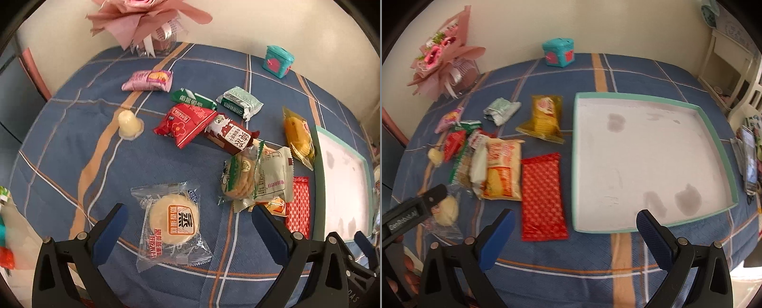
[request] the yellow packet located at (x=545, y=117) or the point at (x=505, y=219) nearer to camera
[reply] The point at (x=505, y=219)
[request] distance from camera to the red patterned packet located at (x=544, y=196), in cm?
[reply] 18.5 cm
[request] Now find how far the point at (x=640, y=241) is from the teal-rimmed tray located at (x=643, y=98). (Unit: cm)
[reply] 25.3 cm
[request] Looking at this photo, is the teal-rimmed tray located at (x=643, y=98) or the point at (x=640, y=241) farther from where the picture was taken?
[reply] The teal-rimmed tray located at (x=643, y=98)
[request] I need to know which is nearer the camera, the point at (x=598, y=252) or the point at (x=506, y=64).
[reply] The point at (x=598, y=252)
[request] Now determine: the point at (x=572, y=80) or the point at (x=540, y=109), which is farther from the camera?
[reply] The point at (x=572, y=80)
